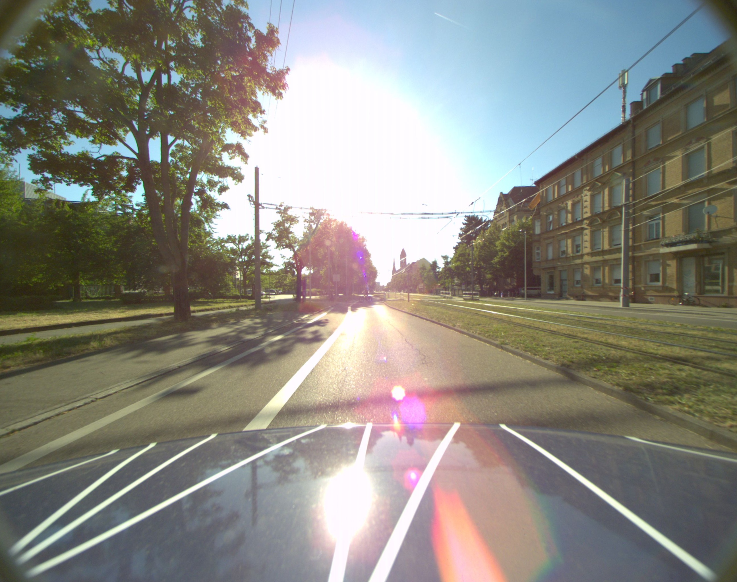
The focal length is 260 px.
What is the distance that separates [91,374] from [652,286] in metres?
32.9

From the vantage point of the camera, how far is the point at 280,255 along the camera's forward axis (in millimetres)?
29025

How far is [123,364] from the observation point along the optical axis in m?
6.13

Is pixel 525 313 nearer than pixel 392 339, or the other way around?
pixel 392 339

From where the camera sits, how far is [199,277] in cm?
2987

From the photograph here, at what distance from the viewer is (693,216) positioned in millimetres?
18532

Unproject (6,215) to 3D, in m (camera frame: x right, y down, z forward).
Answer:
(-33.44, -7.18, 23.82)

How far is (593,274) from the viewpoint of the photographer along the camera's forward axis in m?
26.8

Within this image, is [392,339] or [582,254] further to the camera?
[582,254]

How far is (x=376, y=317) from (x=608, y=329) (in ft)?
34.1

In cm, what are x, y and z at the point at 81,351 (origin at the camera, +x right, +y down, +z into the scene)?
(-745, 148, 668)

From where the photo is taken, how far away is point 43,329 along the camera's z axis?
30.3ft

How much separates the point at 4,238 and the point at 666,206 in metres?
51.2

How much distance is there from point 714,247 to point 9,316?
131 feet

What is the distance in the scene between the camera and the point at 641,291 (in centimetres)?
2194

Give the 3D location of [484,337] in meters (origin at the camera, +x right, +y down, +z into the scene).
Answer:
(3.55, 1.35, 8.05)

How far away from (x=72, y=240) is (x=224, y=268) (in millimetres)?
13195

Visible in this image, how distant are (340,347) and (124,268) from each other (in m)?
26.3

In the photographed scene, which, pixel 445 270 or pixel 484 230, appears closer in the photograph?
pixel 484 230

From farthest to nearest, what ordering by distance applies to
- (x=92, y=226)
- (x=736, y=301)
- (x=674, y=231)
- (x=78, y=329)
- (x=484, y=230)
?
(x=484, y=230) > (x=92, y=226) > (x=674, y=231) > (x=736, y=301) > (x=78, y=329)

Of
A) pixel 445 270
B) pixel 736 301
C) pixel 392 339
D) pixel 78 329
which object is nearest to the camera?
pixel 392 339

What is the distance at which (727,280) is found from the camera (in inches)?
651

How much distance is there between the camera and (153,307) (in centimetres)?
1802
